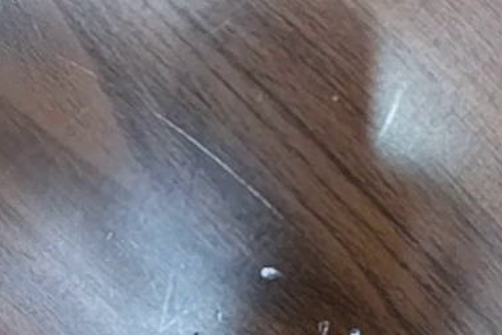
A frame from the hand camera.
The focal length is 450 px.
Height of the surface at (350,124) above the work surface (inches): 0
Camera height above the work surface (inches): 3
